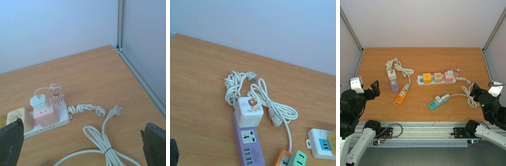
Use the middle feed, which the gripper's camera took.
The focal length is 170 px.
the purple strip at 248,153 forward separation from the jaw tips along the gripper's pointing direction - 22.1 centimeters
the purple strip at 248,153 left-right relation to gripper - left
